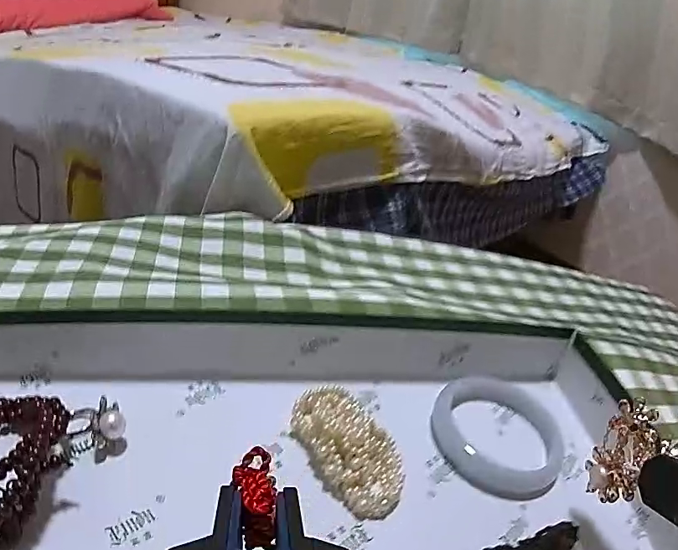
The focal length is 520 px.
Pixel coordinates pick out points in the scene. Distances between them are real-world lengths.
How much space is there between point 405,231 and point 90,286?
16.27 inches

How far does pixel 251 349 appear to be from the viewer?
221mm

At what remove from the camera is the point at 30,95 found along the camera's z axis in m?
0.581

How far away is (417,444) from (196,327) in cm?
10.8

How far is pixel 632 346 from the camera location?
1.144 feet

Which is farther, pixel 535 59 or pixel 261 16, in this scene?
pixel 261 16

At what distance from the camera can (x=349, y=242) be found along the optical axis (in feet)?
1.377

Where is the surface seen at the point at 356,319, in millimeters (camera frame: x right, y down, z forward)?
(8, 20, 233)

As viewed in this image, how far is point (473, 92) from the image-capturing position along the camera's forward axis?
1.151 metres

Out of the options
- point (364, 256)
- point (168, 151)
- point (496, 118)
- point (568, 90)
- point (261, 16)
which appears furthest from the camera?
point (261, 16)

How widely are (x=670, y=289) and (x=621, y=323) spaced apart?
4.265ft

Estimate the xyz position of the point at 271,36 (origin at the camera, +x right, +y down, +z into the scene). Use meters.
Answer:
(-0.168, -0.698, 1.375)

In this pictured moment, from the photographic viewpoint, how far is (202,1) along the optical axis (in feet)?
7.606

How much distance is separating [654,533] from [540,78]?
5.117ft

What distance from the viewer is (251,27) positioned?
1723 mm

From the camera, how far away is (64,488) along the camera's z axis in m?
0.154

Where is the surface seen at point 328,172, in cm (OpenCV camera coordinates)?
(-0.9, -9.9, 49.0)

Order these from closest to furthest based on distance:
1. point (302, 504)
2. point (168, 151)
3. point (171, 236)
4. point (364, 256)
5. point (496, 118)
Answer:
point (302, 504)
point (171, 236)
point (364, 256)
point (168, 151)
point (496, 118)

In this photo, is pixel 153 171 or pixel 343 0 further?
pixel 343 0

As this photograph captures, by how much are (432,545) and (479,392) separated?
0.309ft

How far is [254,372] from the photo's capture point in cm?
22.5

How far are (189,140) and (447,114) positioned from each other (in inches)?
20.94
